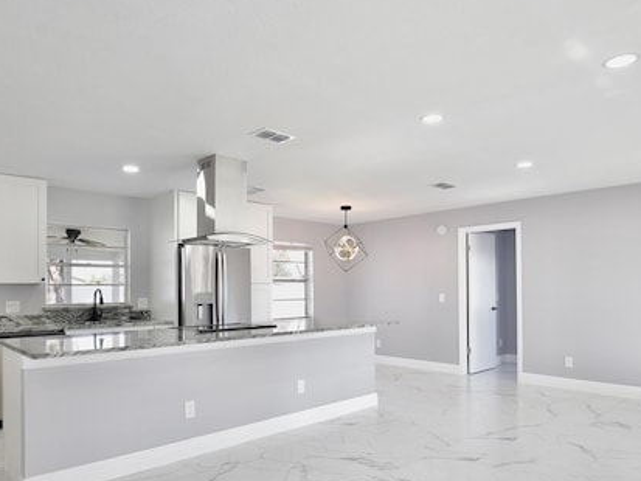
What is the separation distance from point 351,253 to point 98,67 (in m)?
5.21

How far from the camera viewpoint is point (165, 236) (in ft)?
18.2

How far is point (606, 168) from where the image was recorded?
15.4 ft

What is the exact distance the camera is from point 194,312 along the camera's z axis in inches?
203

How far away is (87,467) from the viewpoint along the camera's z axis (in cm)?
300

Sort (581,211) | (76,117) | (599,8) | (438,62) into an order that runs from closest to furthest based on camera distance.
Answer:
(599,8) < (438,62) < (76,117) < (581,211)

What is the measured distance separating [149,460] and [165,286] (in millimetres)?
2544

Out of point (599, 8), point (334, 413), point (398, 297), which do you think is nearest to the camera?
point (599, 8)

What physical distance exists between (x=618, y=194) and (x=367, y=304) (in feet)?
13.1

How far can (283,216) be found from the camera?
7.50m

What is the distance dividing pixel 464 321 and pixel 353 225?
8.44 feet

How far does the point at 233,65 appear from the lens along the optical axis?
2.47 metres

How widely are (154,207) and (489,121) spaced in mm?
4053

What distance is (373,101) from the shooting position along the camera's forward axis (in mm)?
2958

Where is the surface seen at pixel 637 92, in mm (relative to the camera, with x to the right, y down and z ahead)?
(1840, -855, 2895)

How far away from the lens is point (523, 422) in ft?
14.2

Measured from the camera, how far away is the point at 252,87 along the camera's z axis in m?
2.74

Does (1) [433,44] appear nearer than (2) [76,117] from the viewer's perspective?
Yes

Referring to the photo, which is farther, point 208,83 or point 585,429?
point 585,429

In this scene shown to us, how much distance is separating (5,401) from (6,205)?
208 centimetres

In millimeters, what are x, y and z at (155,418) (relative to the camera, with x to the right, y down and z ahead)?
(-1170, 1264, 3341)

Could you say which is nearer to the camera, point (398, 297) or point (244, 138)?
point (244, 138)

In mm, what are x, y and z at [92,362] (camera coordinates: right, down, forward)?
(-1485, 795, 3077)
